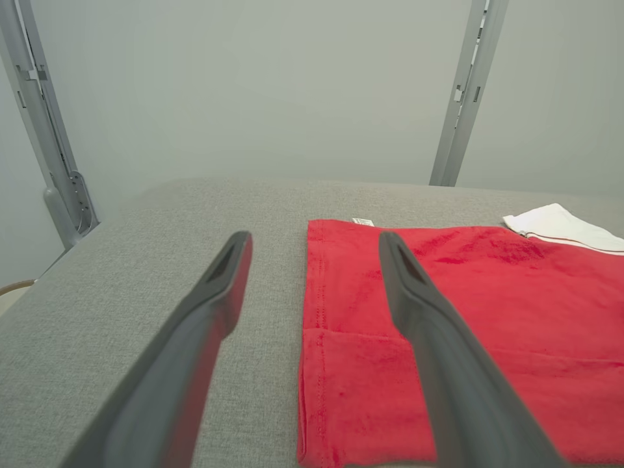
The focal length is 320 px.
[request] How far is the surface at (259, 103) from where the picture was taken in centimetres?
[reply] approx. 75 centimeters
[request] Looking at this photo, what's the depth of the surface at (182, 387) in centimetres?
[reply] approx. 6 centimeters
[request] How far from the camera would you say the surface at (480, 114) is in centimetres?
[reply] approx. 76 centimeters
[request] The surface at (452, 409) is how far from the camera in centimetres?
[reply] approx. 6 centimeters
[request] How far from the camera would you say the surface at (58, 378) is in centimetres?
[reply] approx. 22 centimeters
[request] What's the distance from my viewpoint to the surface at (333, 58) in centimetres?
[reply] approx. 70 centimeters
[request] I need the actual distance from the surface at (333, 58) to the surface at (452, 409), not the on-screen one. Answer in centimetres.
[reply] approx. 77 centimeters
